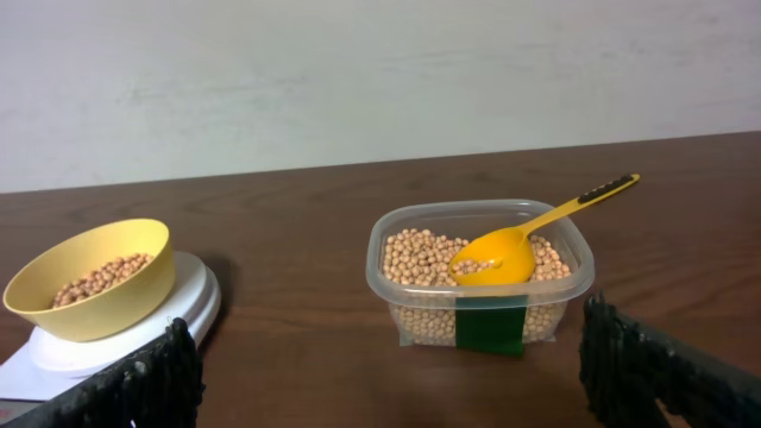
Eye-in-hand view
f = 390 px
If I'm looking through this camera, how far away is the bowl at (96,316) in cm? No need to be exact. Format: JSON
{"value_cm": 28}

Estimate depth: the scale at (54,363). (in cm) No need to be exact. Format: JSON
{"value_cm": 29}

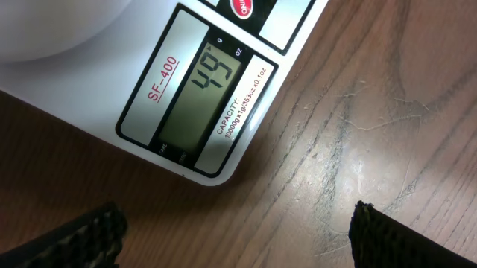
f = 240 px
If I'm looking through this camera, how far away is the display at (216,67) in cm? No need to be exact. Format: JSON
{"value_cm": 12}

